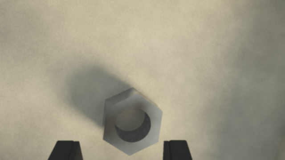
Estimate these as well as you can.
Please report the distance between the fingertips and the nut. 39 mm
